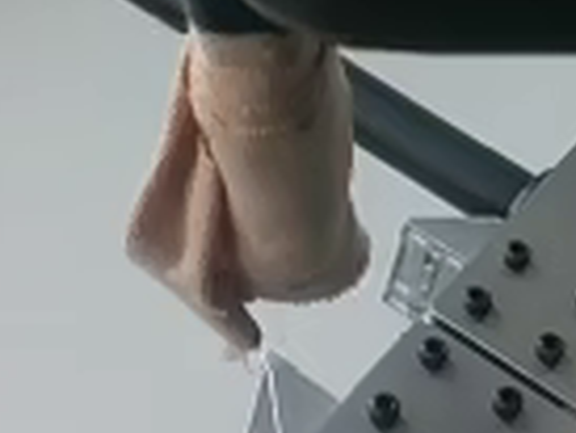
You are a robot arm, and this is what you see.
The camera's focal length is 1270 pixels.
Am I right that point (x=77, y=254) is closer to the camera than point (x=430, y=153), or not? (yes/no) No.
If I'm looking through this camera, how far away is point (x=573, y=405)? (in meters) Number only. 0.42
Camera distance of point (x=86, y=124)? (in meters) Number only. 1.49
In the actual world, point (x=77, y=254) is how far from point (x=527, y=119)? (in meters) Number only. 0.51
